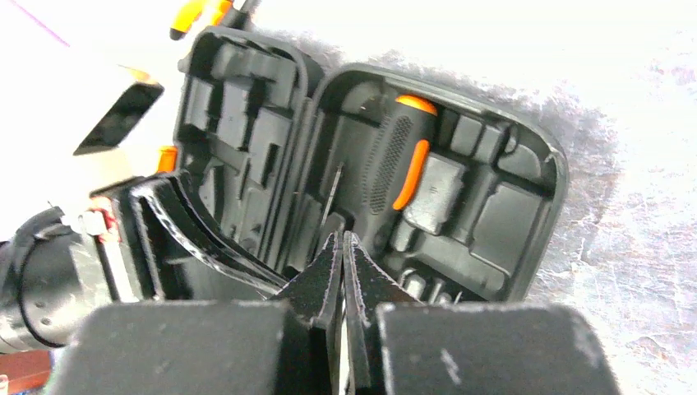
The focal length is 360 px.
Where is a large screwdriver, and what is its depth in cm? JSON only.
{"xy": [398, 155], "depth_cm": 17.9}
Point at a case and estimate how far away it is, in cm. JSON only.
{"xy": [291, 164], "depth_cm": 22.7}
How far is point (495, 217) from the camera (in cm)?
16.2
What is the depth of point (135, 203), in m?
0.153
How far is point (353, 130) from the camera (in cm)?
21.4
